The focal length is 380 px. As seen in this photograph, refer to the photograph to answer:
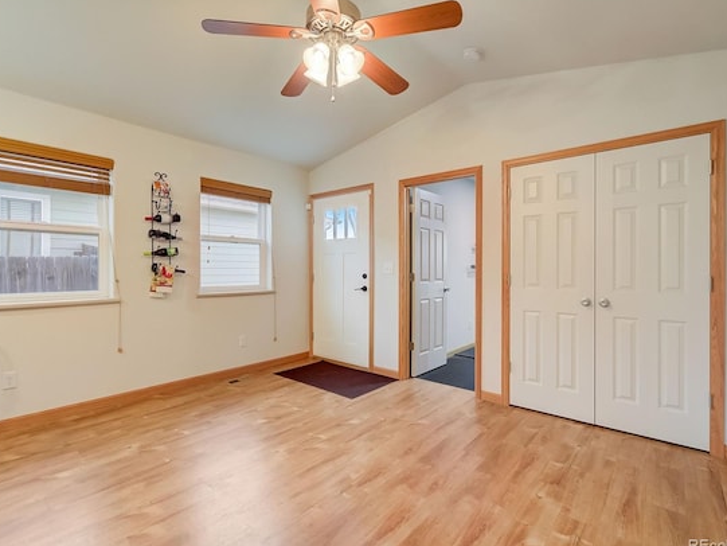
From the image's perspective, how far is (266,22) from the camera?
93.5 inches

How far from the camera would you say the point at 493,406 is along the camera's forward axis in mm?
3210

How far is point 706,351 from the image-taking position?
2466 millimetres

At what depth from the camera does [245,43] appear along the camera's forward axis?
2501mm

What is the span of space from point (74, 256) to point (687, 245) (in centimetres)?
442

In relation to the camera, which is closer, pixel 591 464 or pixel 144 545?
pixel 144 545

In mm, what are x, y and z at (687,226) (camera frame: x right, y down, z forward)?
(2049, -295, 2511)

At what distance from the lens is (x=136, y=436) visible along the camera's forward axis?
2540 mm

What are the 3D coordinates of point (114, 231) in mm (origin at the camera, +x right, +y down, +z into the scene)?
(-2091, -344, 3078)

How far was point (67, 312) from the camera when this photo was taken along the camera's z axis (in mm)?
2842

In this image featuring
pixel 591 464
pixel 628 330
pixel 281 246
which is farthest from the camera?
pixel 281 246

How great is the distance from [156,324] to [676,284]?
13.1 feet

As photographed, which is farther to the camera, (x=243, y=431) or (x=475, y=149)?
(x=475, y=149)

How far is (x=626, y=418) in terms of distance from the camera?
2.73 m

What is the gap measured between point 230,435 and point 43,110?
2738 millimetres

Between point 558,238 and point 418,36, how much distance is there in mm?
1797

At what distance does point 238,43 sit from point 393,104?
1.50 m

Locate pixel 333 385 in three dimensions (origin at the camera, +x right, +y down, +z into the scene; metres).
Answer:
(-0.30, 1.10, 3.71)

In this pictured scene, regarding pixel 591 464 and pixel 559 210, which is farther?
pixel 559 210

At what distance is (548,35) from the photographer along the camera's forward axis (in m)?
2.51

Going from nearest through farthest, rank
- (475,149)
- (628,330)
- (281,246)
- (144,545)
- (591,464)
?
(144,545), (591,464), (628,330), (475,149), (281,246)

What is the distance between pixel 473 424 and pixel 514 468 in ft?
2.03

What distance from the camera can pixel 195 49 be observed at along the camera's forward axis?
2.48 meters
